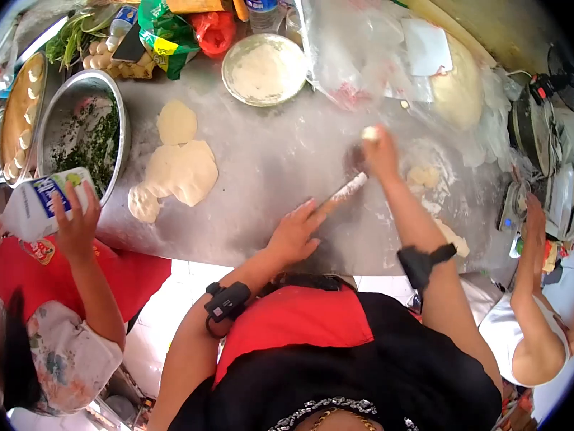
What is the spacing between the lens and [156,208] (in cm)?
48.1

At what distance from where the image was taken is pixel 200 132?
1.476ft

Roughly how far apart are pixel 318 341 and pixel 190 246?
0.43m

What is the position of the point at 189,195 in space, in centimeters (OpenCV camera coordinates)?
(-22.8, -4.8, 48.0)

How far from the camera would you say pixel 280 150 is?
1.571 ft

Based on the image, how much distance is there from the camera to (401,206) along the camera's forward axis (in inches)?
14.63

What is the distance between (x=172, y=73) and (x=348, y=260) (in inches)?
25.82

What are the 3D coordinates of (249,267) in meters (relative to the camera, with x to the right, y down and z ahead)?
(-0.065, 0.090, 0.373)

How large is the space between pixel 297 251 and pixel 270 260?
54mm

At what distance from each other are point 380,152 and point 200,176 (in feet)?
1.30

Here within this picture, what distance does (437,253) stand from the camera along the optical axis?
29.6 centimetres

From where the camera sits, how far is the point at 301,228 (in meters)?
0.44

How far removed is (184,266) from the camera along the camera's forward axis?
4.689 feet

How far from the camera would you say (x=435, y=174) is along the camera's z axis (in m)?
0.52

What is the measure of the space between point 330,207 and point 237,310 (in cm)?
30.2

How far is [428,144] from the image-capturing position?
50.1 cm

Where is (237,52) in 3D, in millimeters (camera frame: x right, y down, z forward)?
(-100, -346, 364)

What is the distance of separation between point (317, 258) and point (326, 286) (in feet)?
0.35
